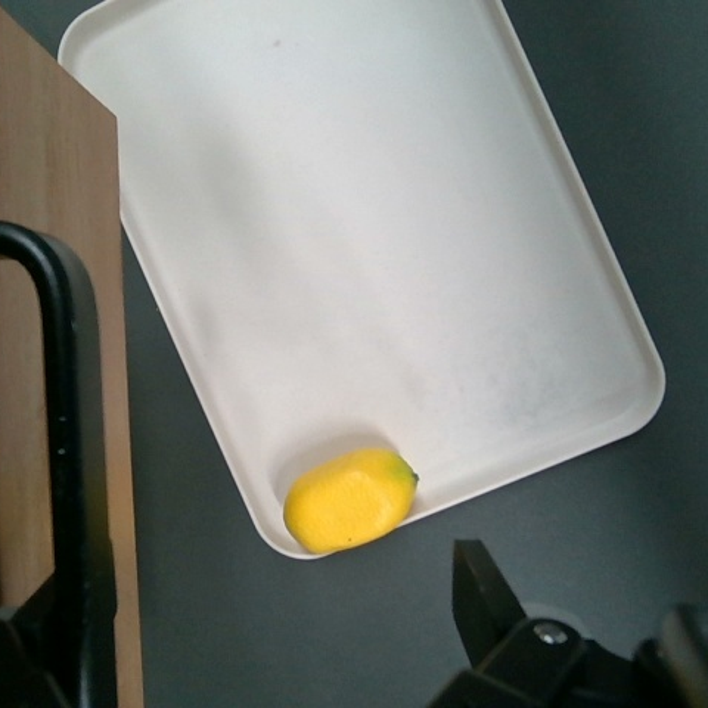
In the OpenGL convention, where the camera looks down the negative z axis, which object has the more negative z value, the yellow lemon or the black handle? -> the yellow lemon
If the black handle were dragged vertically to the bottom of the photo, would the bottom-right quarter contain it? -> no
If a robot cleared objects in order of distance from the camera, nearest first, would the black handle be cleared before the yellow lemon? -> yes
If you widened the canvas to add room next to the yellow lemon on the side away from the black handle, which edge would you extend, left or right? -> right
